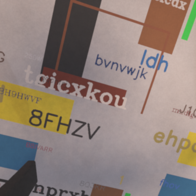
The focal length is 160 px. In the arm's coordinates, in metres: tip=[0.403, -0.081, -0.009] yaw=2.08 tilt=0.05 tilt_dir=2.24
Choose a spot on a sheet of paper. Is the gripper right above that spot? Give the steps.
Sheet of paper: at (106, 93)
Spot straight below the gripper: (123, 151)
Error right in the image ≈ -0.012 m
Error up in the image ≈ 0.041 m
Image right, in the arm's axes = (cos(yaw), sin(yaw)) = (cos(2.08), sin(2.08)) = (-0.487, 0.873)
Image up, in the arm's axes = (-sin(yaw), cos(yaw)) = (-0.873, -0.487)
Move = error right * image right + error up * image up = -0.012 * (-0.487, 0.873) + 0.041 * (-0.873, -0.487) = (-0.030, -0.030) m
Target = tip + move = (0.403, -0.081) + (-0.030, -0.030) = (0.373, -0.111) m
Distance to move = sqrt((-0.030)^2 + (-0.030)^2) = 0.042 m
Lined up (within 0.02 m)? 0.042 >= 0.02, so no
